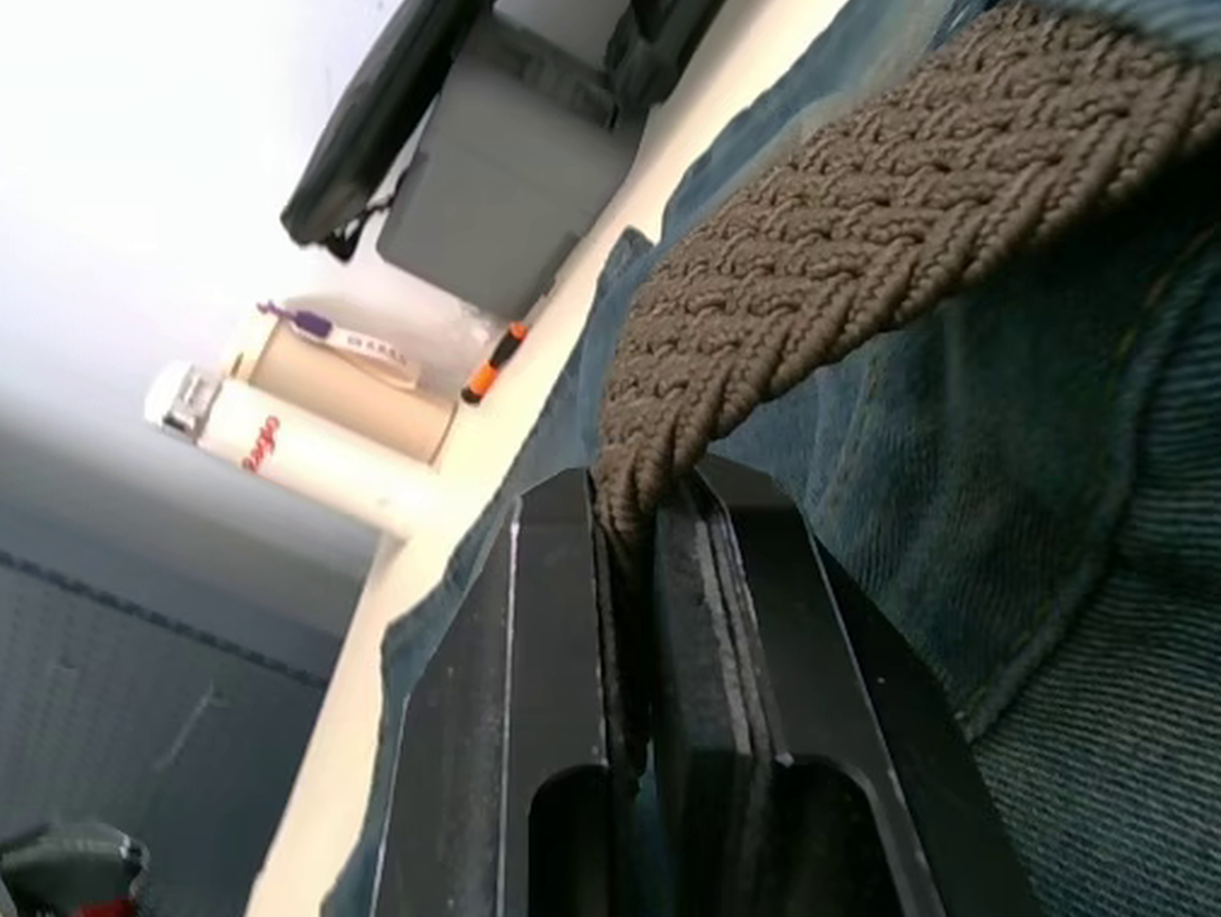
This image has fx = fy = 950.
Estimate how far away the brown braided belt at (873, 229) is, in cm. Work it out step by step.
Real span ≈ 4.9 cm
Edge pixels: (600, 421), (1146, 39)
Span in the image = √((1146 − 600)² + (421 − 39)²) = 666 px
Depth = focal length × real span / span in the image = 950 × 4.9 / 666 = 7.0 cm
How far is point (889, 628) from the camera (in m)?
0.066
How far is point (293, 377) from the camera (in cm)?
80.0
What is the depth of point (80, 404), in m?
0.912
